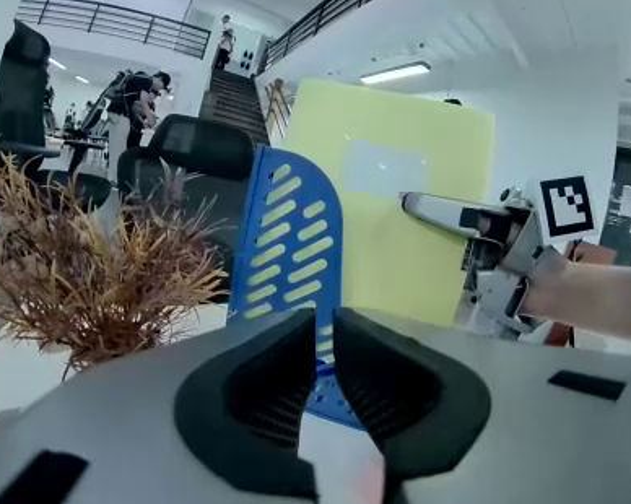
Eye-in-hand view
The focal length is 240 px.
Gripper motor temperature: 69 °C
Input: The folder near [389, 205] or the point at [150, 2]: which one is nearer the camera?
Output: The folder near [389, 205].
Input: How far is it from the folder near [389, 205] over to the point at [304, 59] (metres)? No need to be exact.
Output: Roughly 4.1 metres.
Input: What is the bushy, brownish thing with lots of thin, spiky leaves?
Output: A dried-looking or artificial plant
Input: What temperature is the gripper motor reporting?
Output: 69 °C
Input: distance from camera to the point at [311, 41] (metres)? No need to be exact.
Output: Roughly 2.8 metres.
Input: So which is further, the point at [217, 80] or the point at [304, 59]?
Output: The point at [217, 80].
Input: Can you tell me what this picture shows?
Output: A gripper's view of a table with a slotted blue plastic item, a yellow panel and a second gripper, in a large room with stairs.
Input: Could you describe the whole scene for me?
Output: A dark gripper reaches over a grey surface toward an upright blue plastic piece with slanted slots, with a big pale yellow panel behind it. A spiky brown plant is on the left, and another gripper with a black-and-white square marker is on the right. In the background there are office chairs, people, a staircase and white walls with railings above.
